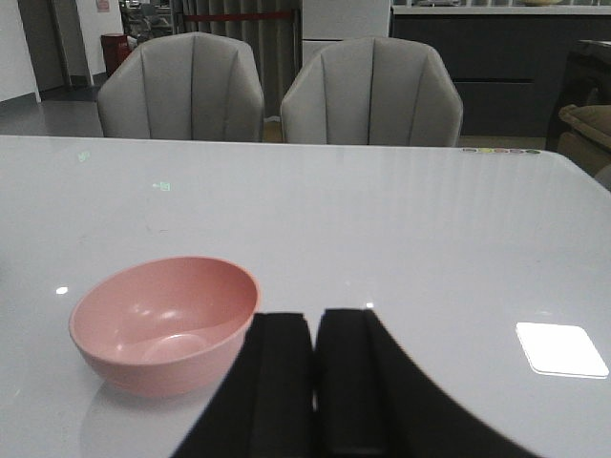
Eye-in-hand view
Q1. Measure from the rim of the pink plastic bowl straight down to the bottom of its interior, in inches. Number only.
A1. 2.0

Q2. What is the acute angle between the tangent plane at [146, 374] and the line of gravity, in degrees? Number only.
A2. 13

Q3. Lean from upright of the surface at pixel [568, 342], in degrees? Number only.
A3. 90

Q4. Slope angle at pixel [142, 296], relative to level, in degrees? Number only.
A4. 45

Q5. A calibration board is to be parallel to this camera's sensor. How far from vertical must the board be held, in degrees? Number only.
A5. 27

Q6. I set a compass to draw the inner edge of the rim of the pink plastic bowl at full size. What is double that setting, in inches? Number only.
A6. 5.0

